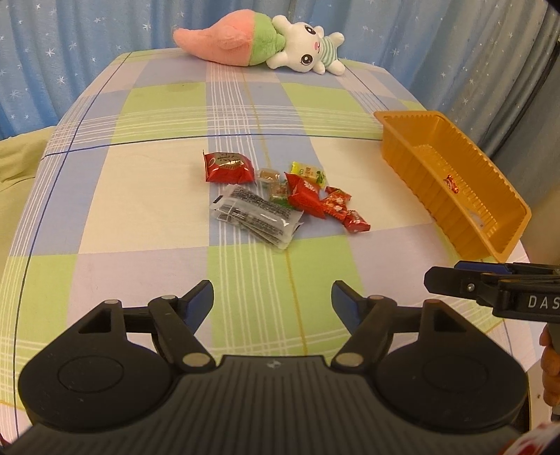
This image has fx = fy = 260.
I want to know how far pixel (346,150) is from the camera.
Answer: 14.6 in
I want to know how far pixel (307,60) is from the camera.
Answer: 19.0 in
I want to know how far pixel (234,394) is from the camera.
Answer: 1.9 in
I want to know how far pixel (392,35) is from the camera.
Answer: 26.6 in
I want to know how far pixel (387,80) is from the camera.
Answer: 23.6 in
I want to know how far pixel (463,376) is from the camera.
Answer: 1.7 in
